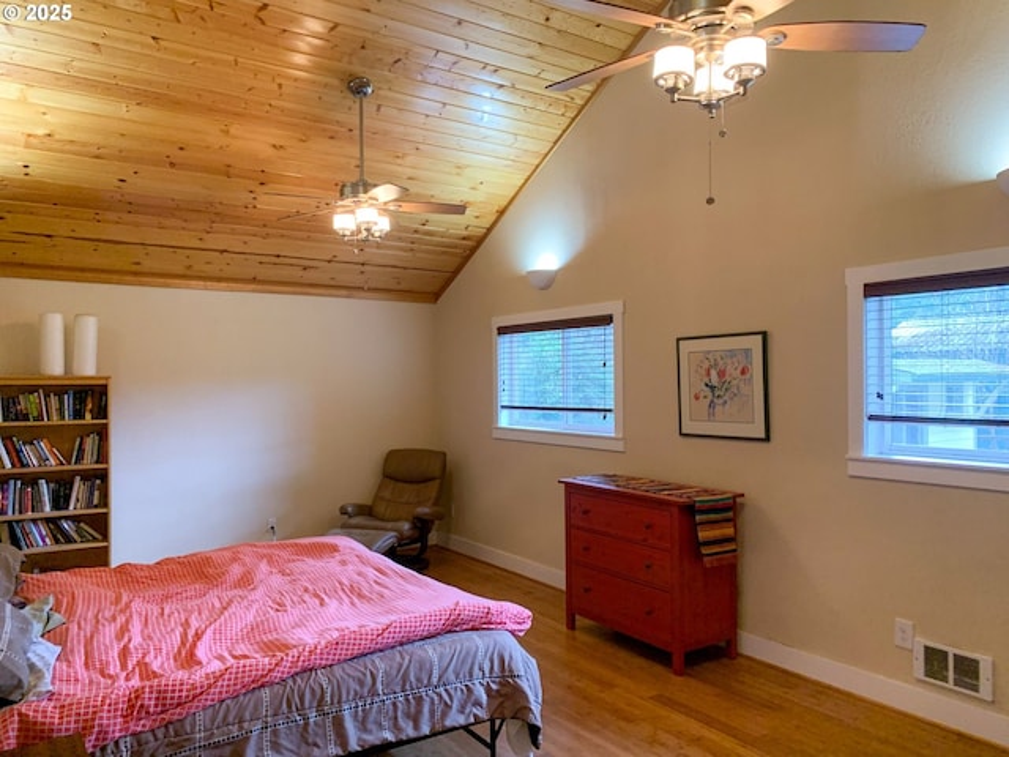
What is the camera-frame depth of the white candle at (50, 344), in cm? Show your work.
Edge pixels: (52, 312), (52, 375)
Physical span across the line of sight: about 39.7 cm
Apparent span = 375 - 312 = 63 px
Focal length: about 710 px
Distance = focal length * physical span / apparent span = 710 * 39.7 / 63 = 447.4 cm
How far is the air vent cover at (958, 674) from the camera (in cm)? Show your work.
Edge pixels: (913, 657), (993, 681)
Physical span across the line of sight: about 34.1 cm
Apparent span = sqrt((993 - 913)^2 + (681 - 657)^2) = 84 px
Distance = focal length * physical span / apparent span = 710 * 34.1 / 84 = 288.2 cm
